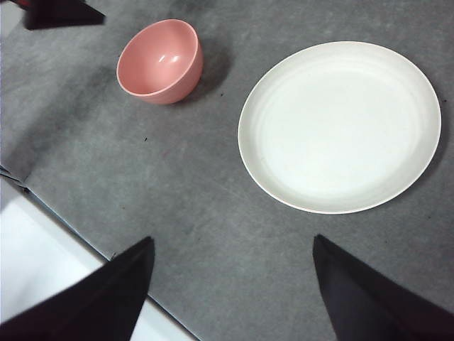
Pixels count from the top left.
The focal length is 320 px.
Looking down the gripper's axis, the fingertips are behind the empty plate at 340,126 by 24.1 cm.
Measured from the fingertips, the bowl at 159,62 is 41.0 cm away.
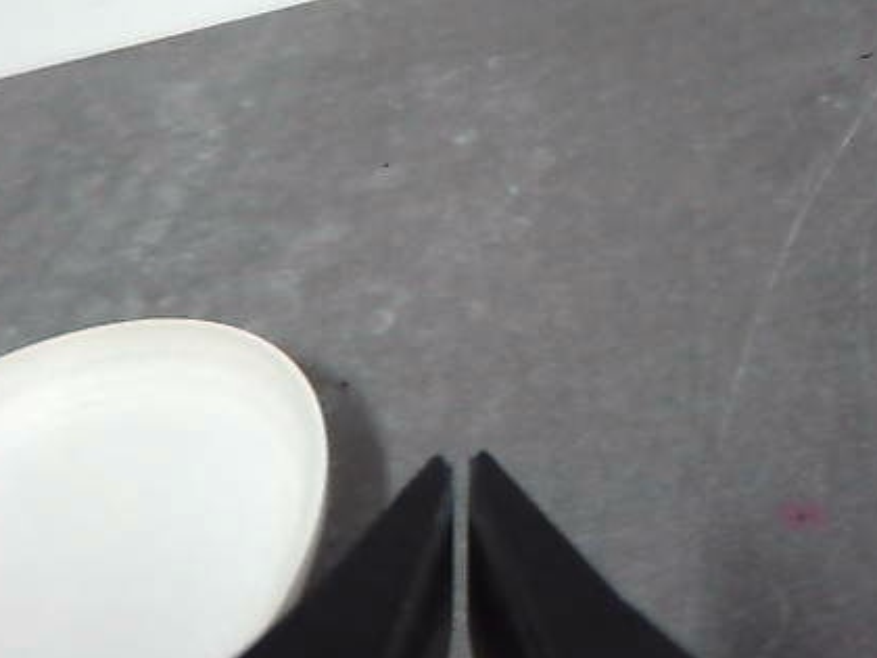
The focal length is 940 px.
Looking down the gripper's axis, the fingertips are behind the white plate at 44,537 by 14.8 cm.
